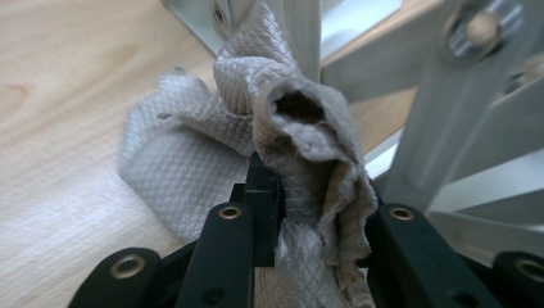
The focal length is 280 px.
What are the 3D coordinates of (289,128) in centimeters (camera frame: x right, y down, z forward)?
(0.5, -0.7, 7.5)

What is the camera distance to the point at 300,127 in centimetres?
7.6

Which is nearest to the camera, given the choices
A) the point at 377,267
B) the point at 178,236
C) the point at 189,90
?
the point at 377,267

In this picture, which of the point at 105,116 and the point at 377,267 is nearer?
the point at 377,267

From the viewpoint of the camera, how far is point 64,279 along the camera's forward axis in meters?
0.10

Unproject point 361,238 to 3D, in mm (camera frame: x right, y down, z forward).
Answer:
(23, 22, 73)

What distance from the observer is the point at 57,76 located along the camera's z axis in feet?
0.42

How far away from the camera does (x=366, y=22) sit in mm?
177

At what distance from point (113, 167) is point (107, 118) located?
0.080ft

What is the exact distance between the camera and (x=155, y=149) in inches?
3.94

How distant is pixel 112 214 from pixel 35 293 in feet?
0.11

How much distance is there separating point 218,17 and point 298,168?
0.10 metres

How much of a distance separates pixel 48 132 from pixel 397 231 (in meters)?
0.14

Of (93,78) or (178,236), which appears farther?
(93,78)

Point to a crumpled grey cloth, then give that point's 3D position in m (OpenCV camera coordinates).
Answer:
(302,128), at (0.008, -0.007, 0.075)

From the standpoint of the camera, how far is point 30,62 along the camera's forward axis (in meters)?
0.13

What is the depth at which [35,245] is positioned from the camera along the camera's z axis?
0.10 meters

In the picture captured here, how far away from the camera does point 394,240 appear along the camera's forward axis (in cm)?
6.3
